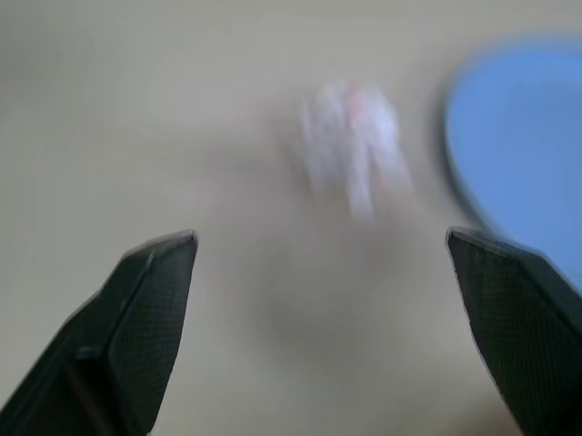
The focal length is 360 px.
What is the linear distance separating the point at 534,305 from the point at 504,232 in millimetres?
144

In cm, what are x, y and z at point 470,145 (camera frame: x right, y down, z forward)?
(11.1, -4.3, 21.6)

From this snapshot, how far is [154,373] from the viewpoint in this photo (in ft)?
0.228

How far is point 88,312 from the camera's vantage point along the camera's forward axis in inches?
2.38

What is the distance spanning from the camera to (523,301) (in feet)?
0.221

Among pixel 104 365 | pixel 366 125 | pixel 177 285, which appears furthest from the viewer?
pixel 366 125

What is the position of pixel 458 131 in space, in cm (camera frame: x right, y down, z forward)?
(10.4, -5.2, 21.7)

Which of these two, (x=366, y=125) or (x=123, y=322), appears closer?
(x=123, y=322)

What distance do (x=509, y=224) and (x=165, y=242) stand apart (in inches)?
7.24

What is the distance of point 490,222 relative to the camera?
193mm

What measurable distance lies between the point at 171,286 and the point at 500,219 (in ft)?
0.593

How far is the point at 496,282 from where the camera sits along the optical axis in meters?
0.076

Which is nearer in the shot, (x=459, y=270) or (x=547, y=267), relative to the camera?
(x=547, y=267)

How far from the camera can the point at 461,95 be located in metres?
0.228

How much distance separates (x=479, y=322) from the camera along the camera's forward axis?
0.084 m

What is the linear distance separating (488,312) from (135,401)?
74 mm

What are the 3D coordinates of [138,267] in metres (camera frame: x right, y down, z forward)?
(-0.029, 0.010, 0.069)

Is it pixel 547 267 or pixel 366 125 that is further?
pixel 366 125

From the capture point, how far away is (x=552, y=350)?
0.060 meters

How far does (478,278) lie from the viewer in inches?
3.33

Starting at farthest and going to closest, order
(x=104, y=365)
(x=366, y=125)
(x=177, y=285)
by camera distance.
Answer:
(x=366, y=125) > (x=177, y=285) > (x=104, y=365)

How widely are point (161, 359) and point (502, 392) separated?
0.233 ft

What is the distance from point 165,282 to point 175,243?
11 mm
